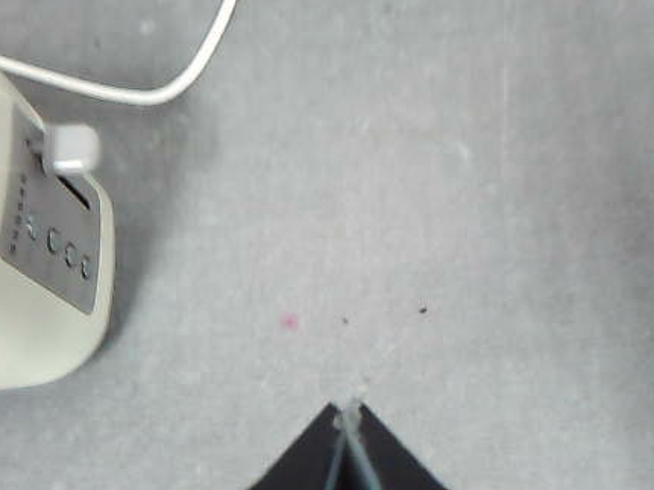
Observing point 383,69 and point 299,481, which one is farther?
point 383,69

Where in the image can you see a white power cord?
[123, 93]

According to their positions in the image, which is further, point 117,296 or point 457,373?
point 117,296

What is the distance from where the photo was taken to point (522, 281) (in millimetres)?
450

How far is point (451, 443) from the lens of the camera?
41.5 centimetres

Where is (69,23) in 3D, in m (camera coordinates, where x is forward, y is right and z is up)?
(0.554, -0.199, 0.171)

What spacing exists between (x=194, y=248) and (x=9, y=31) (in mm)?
241

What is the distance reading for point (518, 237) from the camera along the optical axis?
461 millimetres

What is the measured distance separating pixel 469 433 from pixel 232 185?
23.5cm

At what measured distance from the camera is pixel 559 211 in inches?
18.32

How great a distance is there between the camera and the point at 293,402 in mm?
433

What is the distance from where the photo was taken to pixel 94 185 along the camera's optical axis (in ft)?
1.45

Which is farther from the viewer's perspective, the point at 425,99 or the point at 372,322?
the point at 425,99

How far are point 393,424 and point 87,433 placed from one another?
194 mm

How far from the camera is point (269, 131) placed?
0.51m

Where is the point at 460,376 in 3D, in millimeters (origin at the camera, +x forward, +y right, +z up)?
(430, 85, -84)

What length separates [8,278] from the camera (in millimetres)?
329

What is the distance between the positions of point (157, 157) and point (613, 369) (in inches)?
13.59
